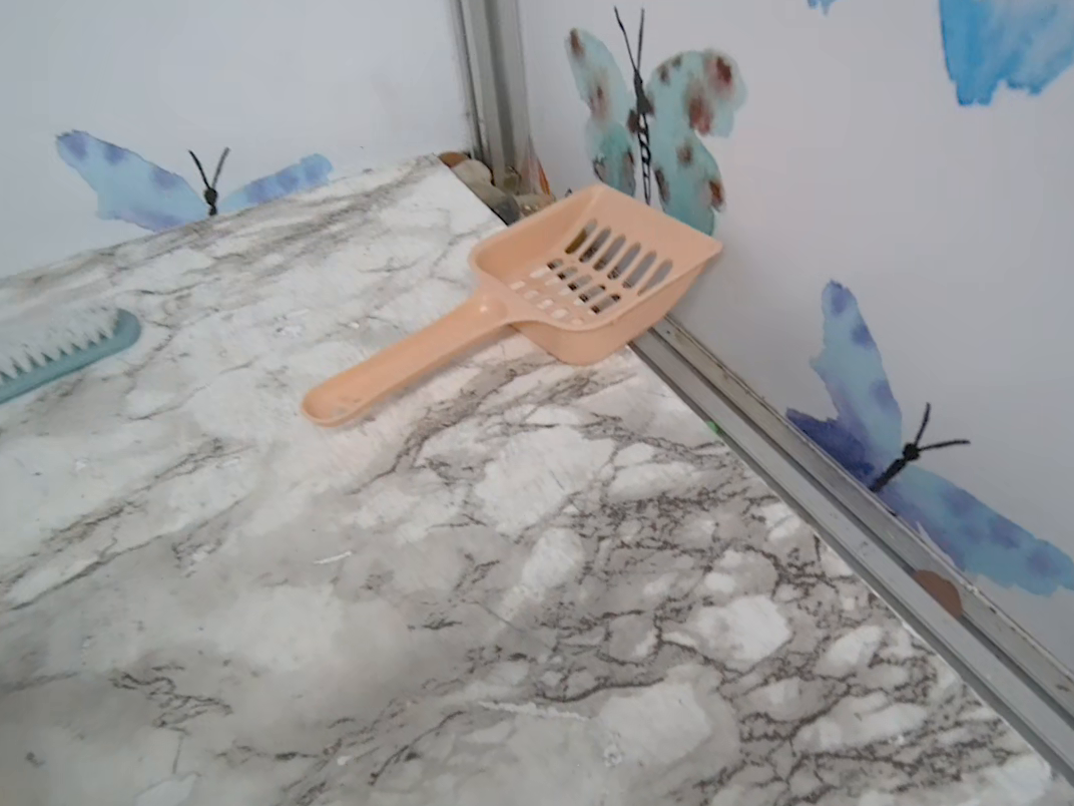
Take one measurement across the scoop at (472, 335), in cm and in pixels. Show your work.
True size ≈ 19.4 cm
Edges: (311, 420), (685, 225)
Apparent size = √((685 - 311)² + (420 - 225)²) = 422 px
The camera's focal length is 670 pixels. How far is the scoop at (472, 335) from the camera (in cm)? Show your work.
Distance = focal length × true size / apparent size = 670 × 19.4 / 422 = 30.8 cm
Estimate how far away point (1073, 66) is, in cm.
18.3
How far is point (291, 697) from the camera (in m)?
0.204
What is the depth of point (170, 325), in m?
0.324
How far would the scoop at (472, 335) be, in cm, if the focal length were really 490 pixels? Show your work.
Distance = focal length × true size / apparent size = 490 × 19.4 / 422 = 22.5 cm
